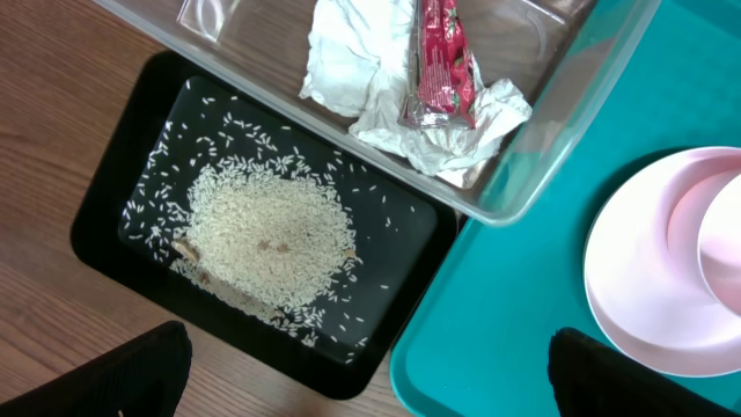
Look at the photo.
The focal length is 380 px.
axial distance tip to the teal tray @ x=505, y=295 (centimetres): 18.9
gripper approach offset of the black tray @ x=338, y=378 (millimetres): 161
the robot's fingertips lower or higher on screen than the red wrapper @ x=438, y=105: lower
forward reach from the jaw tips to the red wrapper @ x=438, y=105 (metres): 0.192
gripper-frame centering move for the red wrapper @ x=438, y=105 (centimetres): right: 4.5 / up: 2.3
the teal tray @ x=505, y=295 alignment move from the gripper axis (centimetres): right: 11.5 / down: 13.8
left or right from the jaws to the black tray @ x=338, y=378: left
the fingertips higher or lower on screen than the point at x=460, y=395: higher
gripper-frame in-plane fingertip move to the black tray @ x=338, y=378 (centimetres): left: 2.9 / down: 20.7
